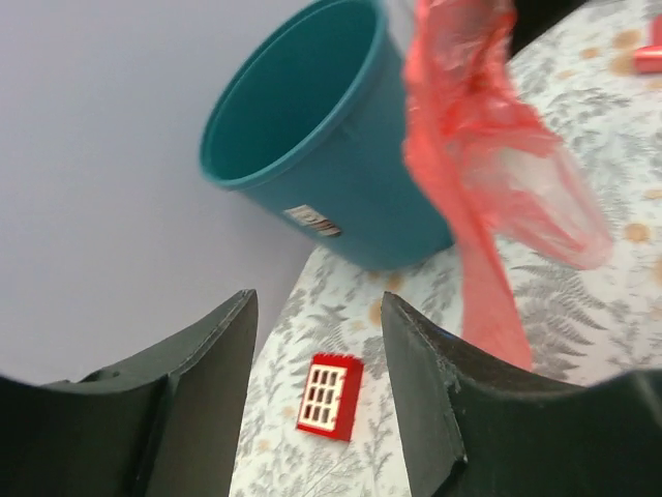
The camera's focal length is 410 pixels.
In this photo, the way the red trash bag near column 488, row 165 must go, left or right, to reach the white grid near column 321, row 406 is left.
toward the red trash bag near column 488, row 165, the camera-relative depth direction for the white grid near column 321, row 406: closer
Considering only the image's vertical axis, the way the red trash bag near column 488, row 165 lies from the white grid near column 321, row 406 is up.
